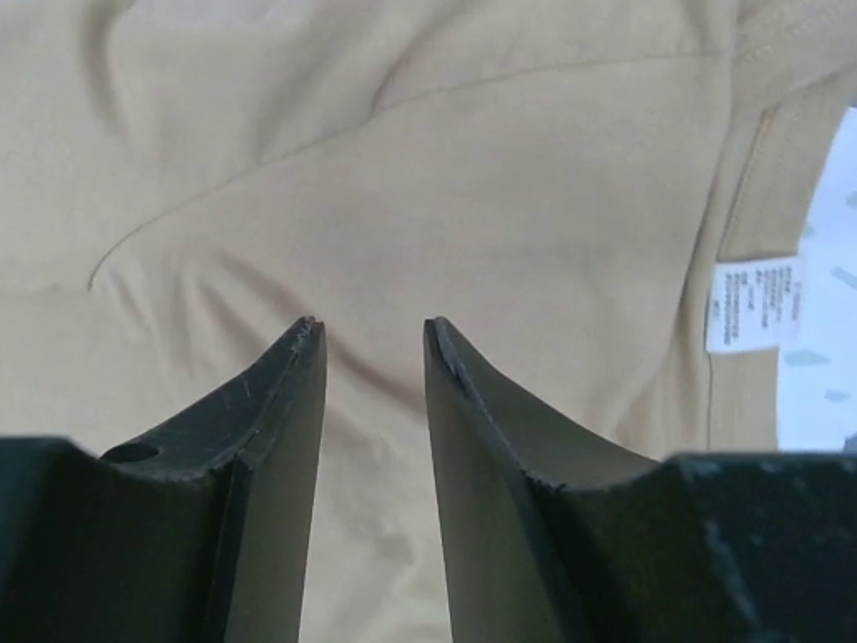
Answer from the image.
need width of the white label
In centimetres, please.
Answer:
3.0 cm
